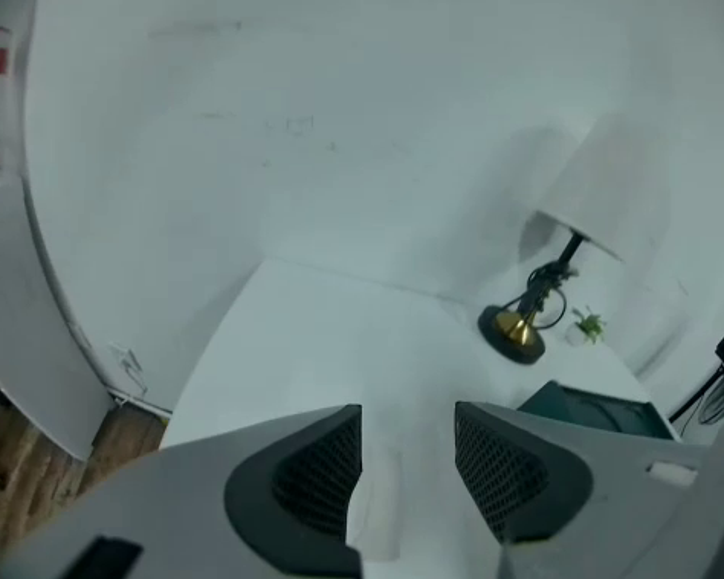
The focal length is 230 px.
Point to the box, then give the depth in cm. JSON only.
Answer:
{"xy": [596, 410], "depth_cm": 16.0}

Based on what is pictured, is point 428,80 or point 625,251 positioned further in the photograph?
point 428,80

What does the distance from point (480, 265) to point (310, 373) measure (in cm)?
31.1

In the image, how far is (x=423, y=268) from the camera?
0.363 metres

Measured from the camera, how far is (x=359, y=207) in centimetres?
32.0

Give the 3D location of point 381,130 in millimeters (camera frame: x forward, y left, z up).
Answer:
(268, -17, 209)

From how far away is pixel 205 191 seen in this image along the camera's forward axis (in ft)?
1.028

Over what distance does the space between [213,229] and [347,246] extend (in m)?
0.216

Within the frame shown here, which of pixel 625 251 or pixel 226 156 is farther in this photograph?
pixel 226 156

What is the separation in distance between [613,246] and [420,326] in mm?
282

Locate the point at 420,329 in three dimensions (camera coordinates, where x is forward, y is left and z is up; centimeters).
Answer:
(31.7, -8.2, -5.7)

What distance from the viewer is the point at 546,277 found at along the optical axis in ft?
0.879

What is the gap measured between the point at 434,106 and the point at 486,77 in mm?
89

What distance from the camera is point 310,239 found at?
34.4 cm

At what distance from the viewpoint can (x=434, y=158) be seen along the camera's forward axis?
0.281 meters

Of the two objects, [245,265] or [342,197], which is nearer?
[342,197]

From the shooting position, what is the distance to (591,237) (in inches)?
7.35

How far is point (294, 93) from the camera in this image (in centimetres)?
24.7
